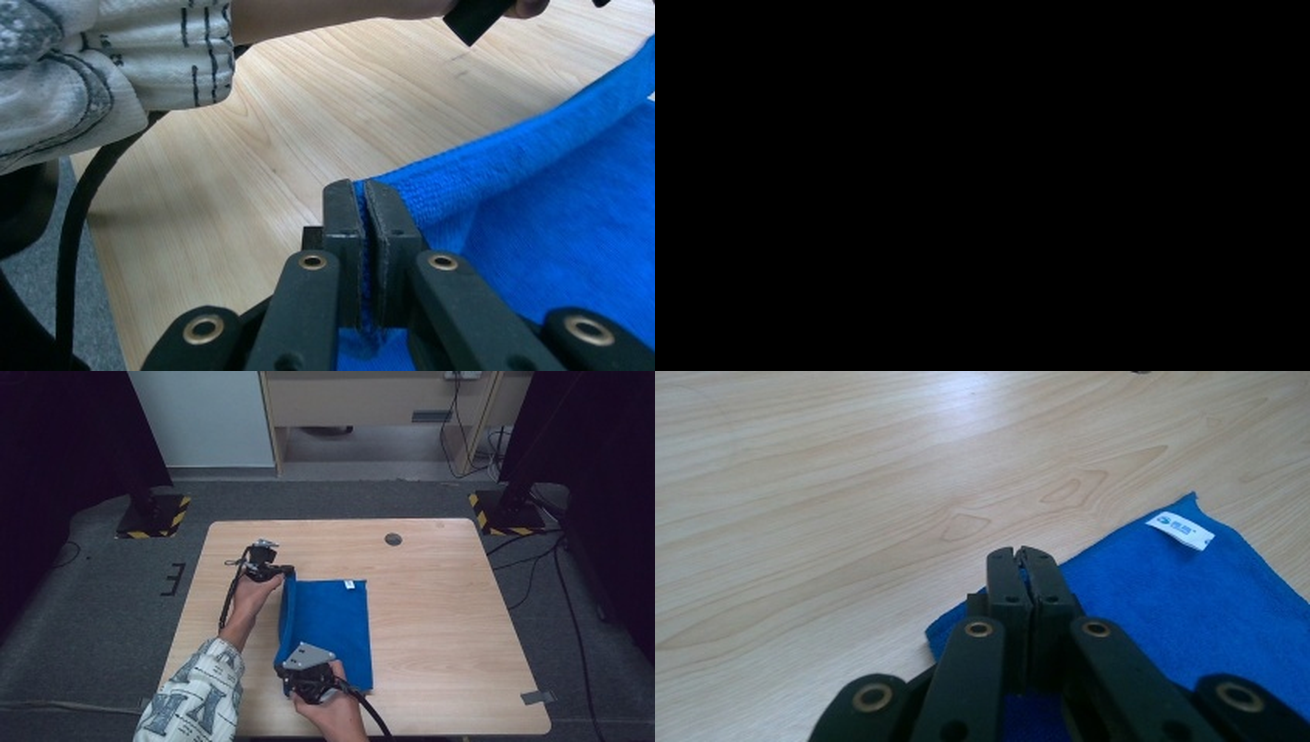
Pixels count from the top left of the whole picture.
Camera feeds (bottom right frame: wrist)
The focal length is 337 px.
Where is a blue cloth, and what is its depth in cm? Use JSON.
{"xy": [1179, 603], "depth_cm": 18.9}
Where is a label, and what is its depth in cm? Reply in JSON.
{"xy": [1182, 531], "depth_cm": 20.5}
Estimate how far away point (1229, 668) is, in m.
0.175
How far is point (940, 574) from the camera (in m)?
0.171
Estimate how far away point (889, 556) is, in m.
0.170
